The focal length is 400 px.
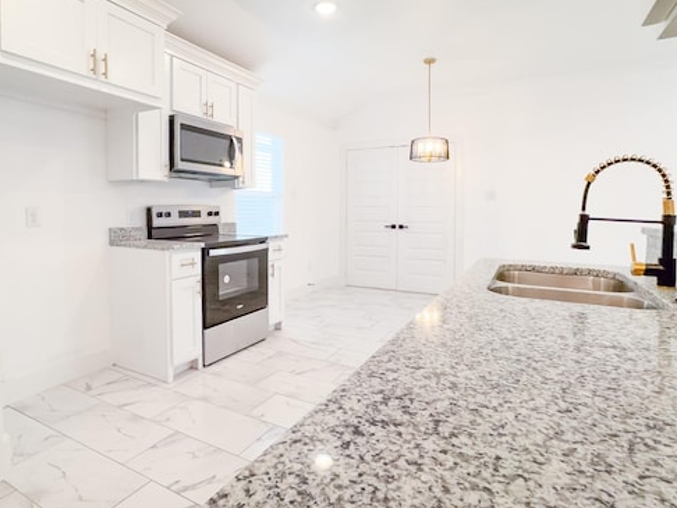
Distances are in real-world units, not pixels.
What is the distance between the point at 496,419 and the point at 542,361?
0.26 m

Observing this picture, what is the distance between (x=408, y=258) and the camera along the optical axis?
5715mm

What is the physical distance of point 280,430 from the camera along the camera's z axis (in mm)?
2106

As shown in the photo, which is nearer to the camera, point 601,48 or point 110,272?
point 110,272

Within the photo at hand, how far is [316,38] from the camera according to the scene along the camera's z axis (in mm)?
3533

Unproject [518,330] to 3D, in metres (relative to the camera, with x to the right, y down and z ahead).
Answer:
(0.39, 0.17, 0.94)

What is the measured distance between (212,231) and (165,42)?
1.59 meters

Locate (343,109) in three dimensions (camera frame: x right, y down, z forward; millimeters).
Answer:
(43, -2024, 5555)

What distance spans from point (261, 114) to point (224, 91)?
1.25m

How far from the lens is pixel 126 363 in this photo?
275 cm

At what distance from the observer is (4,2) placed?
166 cm

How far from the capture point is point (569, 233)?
16.1 ft

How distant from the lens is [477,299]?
124cm

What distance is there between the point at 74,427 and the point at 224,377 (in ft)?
3.03

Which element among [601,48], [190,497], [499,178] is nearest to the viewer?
[190,497]

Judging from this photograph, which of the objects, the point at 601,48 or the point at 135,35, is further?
the point at 601,48

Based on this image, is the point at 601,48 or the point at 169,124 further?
the point at 601,48

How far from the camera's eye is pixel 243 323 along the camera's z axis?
3182mm

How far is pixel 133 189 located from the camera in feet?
9.40

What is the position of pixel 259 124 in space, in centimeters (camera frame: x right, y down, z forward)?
(-92, -149, 448)

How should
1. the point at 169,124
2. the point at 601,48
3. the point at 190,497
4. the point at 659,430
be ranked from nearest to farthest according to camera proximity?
the point at 659,430, the point at 190,497, the point at 169,124, the point at 601,48

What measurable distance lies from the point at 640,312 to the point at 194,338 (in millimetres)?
2422

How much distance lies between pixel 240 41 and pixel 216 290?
2.14m
